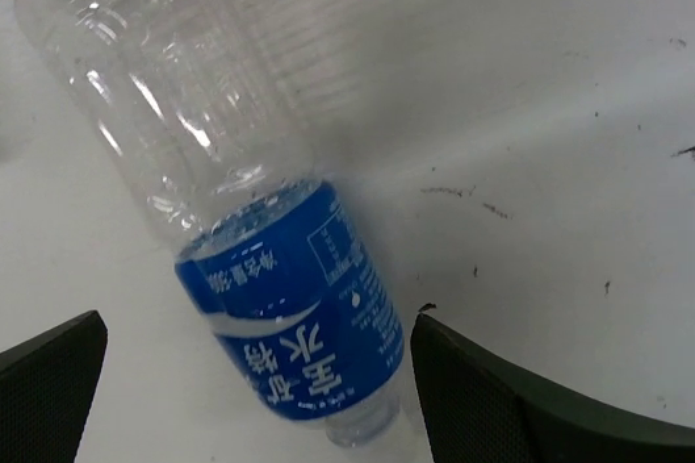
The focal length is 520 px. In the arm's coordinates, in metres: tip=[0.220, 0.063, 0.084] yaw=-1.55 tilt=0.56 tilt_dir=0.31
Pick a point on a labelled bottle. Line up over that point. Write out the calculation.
Labelled bottle: pixel (134, 25)
Where the gripper would land: (266, 308)
Error right in the picture ≈ -0.064 m
Error up in the picture ≈ 0.087 m
Picture right, in the arm's axes = (cos(yaw), sin(yaw)) = (cos(-1.55), sin(-1.55)) = (0.021, -1.000)
Picture up, in the arm's axes = (-sin(yaw), cos(yaw)) = (1.000, 0.021)
Move = error right · picture right + error up · picture up = -0.064 · (0.021, -1.000) + 0.087 · (1.000, 0.021) = (0.086, 0.066) m
Target = tip + move = (0.220, 0.063) + (0.086, 0.066) = (0.306, 0.129) m
Length of the move = √(0.086² + 0.066²) = 0.108 m
Lined up before the move (within 0.02 m)? 0.108 ≥ 0.02, so no
